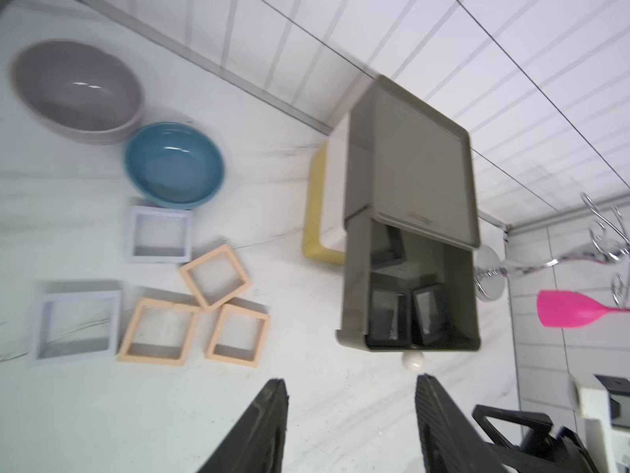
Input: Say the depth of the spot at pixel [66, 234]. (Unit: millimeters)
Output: Looks like 350 mm.
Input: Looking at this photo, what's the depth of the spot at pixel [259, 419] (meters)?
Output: It's 0.074 m away.
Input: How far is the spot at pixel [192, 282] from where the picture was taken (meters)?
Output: Approximately 0.379 m.
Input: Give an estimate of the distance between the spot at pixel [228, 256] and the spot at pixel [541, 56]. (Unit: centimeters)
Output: Around 56.3 cm, point to point.
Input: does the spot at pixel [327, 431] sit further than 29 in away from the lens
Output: No.
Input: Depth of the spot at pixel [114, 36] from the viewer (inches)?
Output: It's about 17.0 in away.
